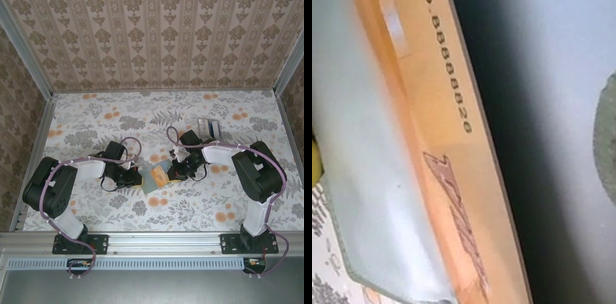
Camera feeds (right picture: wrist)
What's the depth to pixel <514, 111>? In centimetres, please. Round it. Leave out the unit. 9
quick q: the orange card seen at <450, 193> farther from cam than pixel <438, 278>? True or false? False
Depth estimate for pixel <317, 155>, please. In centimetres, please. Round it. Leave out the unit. 16
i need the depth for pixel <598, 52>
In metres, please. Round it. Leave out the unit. 0.08
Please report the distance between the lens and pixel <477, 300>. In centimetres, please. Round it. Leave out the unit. 10
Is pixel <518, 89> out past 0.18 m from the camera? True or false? False
